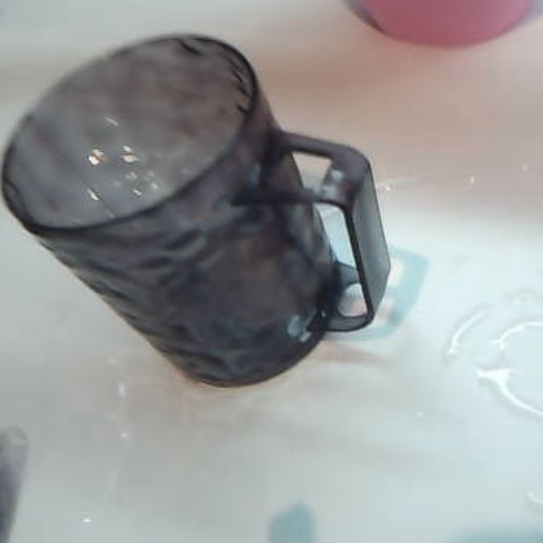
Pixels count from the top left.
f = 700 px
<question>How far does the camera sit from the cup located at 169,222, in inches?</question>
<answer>7.0 in</answer>
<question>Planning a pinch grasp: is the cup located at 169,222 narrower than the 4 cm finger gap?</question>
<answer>No</answer>
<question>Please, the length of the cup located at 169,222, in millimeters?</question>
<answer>126 mm</answer>
